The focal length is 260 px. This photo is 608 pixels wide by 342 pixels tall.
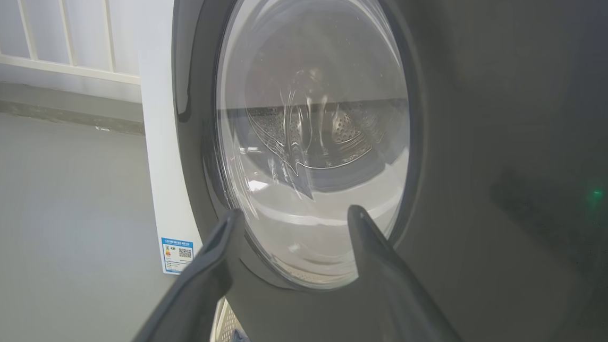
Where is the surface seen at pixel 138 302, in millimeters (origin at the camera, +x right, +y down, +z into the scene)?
(-344, 275, 538)

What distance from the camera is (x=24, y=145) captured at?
34.91 inches

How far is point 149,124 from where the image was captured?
42.7cm

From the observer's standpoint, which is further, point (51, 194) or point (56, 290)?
point (51, 194)

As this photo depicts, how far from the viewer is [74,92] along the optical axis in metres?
1.15

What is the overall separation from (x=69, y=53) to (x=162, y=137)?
40.84 inches

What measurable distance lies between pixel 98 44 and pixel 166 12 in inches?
38.85

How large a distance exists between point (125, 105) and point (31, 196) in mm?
569

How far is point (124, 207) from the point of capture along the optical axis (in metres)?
0.75

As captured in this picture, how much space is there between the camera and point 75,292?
52.6 centimetres

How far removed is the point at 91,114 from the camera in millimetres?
1031

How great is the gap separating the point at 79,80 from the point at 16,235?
0.82m

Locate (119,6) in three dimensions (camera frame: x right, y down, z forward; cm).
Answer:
(-70.9, -63.2, 96.4)

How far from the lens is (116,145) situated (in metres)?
1.00

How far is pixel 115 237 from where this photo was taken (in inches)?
26.02

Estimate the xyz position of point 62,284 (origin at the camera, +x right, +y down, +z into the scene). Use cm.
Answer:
(-51.0, 24.2, 53.3)

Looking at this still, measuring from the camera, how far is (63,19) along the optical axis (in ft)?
3.17

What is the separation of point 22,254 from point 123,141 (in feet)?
1.88

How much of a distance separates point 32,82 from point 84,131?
0.40 m

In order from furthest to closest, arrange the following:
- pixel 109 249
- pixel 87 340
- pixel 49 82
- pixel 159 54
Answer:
pixel 49 82 → pixel 109 249 → pixel 87 340 → pixel 159 54

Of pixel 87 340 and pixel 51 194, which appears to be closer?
pixel 87 340

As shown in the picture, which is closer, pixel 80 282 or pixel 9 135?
pixel 80 282

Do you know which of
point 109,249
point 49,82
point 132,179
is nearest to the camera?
point 109,249
